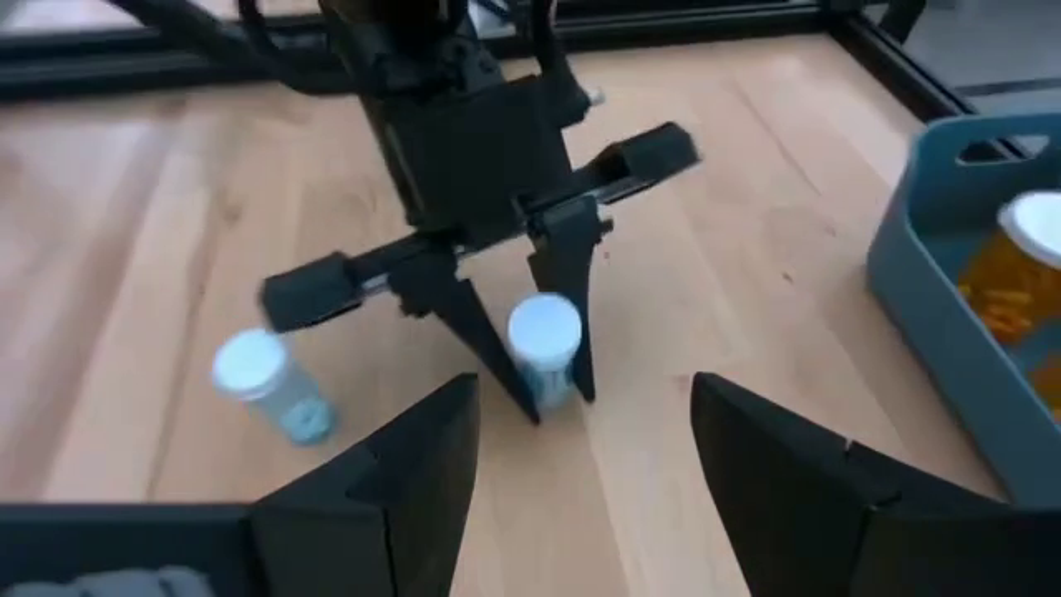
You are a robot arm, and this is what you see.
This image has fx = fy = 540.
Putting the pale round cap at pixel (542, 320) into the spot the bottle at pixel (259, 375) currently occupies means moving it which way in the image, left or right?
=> left
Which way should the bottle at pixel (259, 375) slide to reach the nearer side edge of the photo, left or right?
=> left
